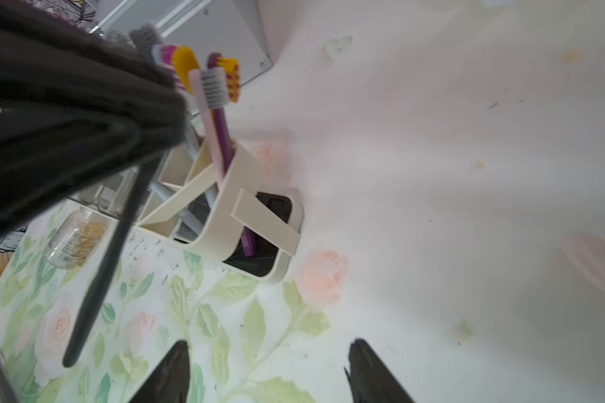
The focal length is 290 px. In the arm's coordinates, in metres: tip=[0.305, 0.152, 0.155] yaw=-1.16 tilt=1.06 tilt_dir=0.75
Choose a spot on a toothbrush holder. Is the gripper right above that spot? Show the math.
Toothbrush holder: pixel (247, 178)
Spot straight below the gripper: (373, 356)
Gap right in the image ~ -0.050 m
Gap up in the image ~ 0.105 m
Image right, in the arm's axes = (cos(yaw), sin(yaw)) = (cos(-1.16), sin(-1.16)) = (0.399, -0.917)
Image up, in the arm's axes = (-sin(yaw), cos(yaw)) = (0.917, 0.399)
Move = gap right * image right + gap up * image up = -0.050 * (0.399, -0.917) + 0.105 * (0.917, 0.399) = (0.076, 0.088) m
New position = tip + move = (0.305, 0.152) + (0.076, 0.088) = (0.381, 0.240) m
Distance to move = sqrt(0.076**2 + 0.088**2) = 0.116 m
Lined up (within 0.02 m)? 0.116 >= 0.02, so no
